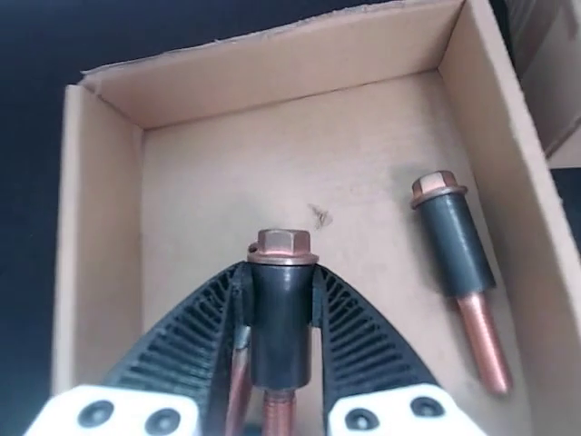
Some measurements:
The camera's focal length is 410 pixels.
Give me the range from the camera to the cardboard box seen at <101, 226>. roughly 14.9 cm
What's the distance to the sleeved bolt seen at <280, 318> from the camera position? roughly 12.4 cm
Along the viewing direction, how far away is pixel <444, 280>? roughly 14.6 cm
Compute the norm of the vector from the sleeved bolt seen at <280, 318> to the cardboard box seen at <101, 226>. roughly 7.5 cm
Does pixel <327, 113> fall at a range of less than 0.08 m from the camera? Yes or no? no
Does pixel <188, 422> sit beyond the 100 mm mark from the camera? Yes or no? no
